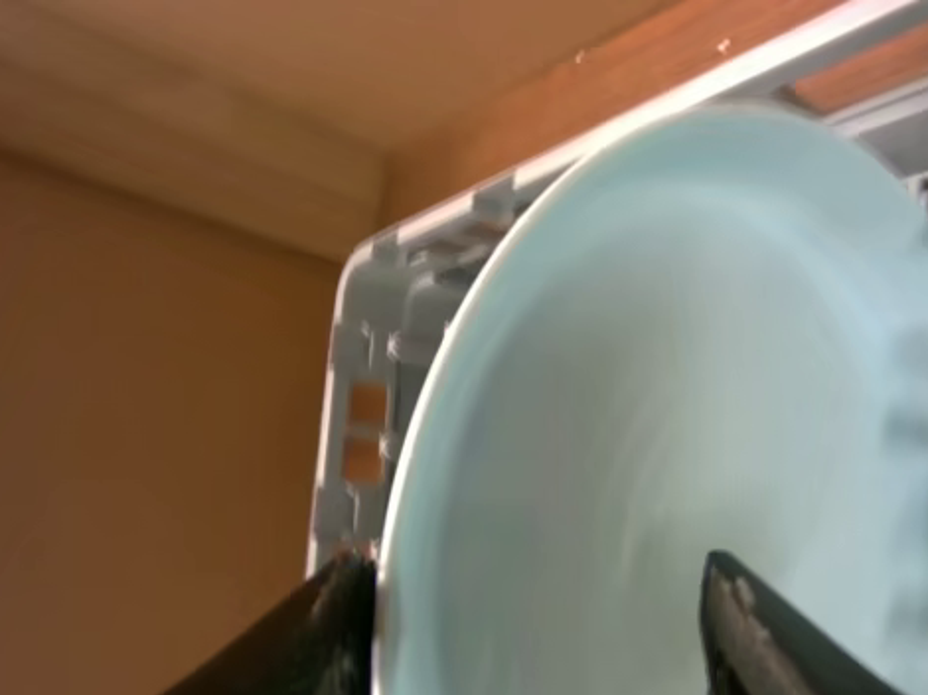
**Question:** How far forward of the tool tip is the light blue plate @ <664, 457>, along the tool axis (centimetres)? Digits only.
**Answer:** 4.1

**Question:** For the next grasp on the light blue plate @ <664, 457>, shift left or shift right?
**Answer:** right

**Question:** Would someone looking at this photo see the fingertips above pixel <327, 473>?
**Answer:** no

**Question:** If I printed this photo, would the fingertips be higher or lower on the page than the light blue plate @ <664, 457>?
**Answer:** lower

